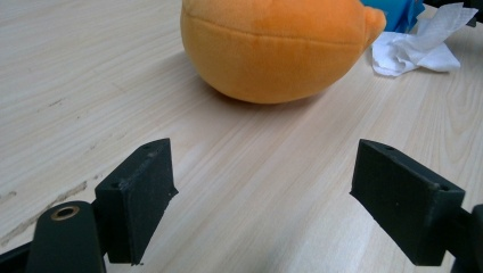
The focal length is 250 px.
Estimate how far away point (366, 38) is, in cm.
17.9
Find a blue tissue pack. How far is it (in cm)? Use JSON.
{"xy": [401, 10], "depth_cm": 30.5}
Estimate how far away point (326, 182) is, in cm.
17.7
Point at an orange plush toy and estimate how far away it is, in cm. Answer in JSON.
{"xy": [272, 48], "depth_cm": 14.9}
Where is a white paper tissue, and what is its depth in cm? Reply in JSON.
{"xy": [403, 51], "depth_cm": 28.3}
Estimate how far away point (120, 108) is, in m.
0.199
